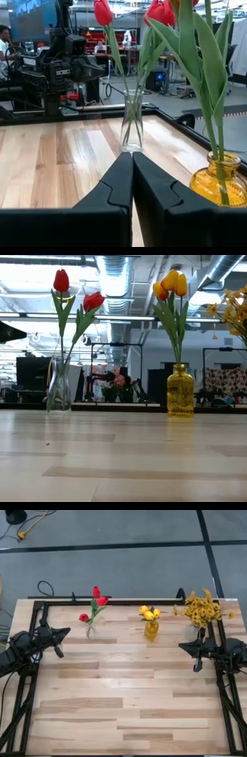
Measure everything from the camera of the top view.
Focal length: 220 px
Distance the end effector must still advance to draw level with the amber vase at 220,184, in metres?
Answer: Roughly 0.104m.
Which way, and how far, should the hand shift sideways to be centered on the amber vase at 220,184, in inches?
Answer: Right: 4.2in.
